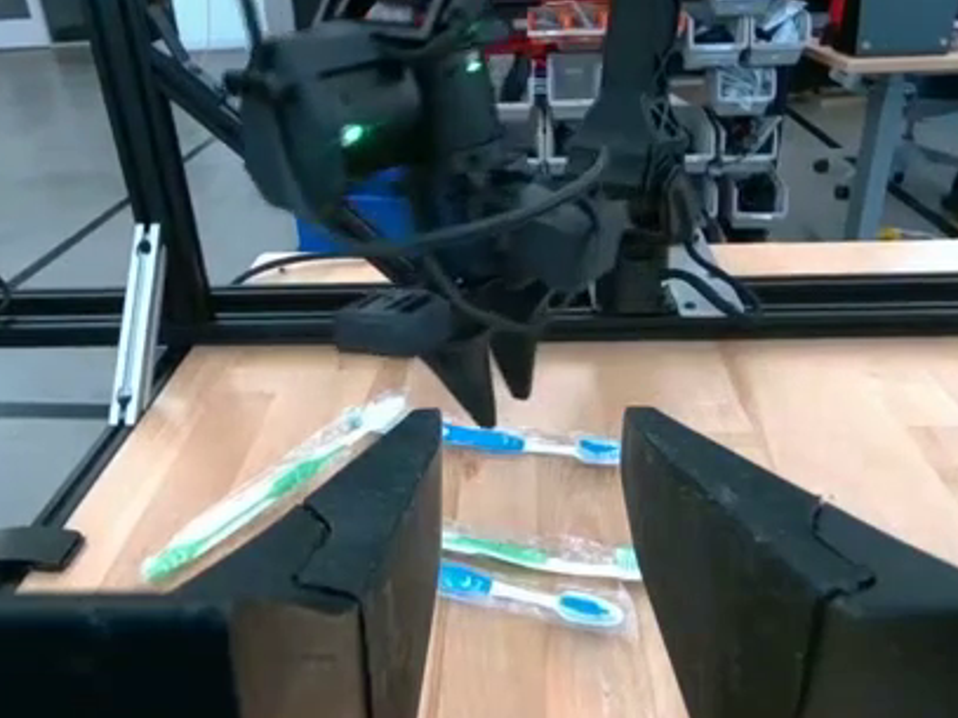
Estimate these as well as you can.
How far would my fingertips travel in a straight line to get to the blue-bristled toothbrush at (596, 453) (centimeters)? Round it. 37
